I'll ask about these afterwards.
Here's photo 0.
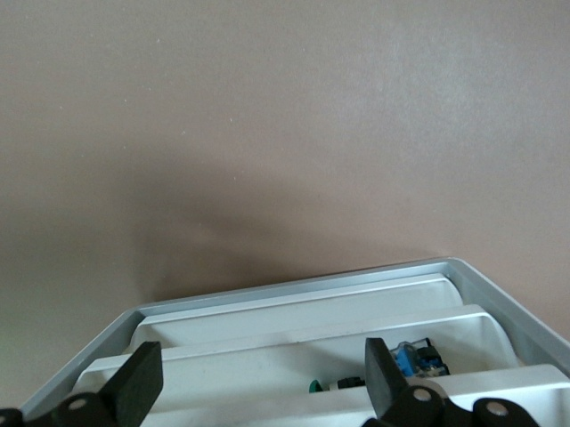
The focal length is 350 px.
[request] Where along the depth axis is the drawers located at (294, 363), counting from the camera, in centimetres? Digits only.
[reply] 20.4
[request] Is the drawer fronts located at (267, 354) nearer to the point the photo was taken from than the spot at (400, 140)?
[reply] yes
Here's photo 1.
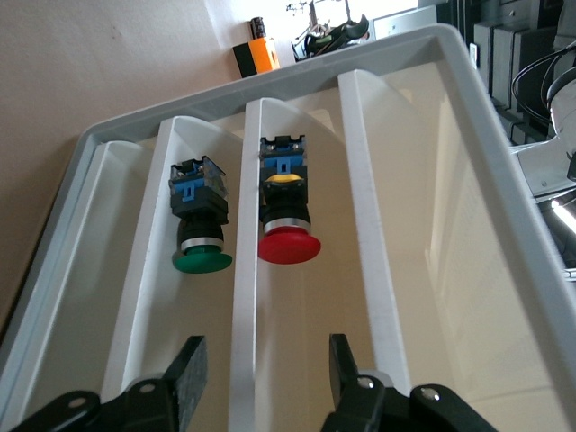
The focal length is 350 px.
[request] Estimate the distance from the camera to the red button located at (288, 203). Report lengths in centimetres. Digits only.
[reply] 20.1
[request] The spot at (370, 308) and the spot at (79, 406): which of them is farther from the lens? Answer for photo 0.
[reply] spot at (370, 308)
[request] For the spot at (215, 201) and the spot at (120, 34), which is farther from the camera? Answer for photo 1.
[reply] spot at (120, 34)
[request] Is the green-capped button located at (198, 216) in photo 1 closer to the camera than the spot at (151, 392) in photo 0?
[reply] no
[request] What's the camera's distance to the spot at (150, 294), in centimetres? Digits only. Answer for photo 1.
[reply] 19.8
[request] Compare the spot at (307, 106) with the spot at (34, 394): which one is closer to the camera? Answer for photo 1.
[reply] spot at (34, 394)
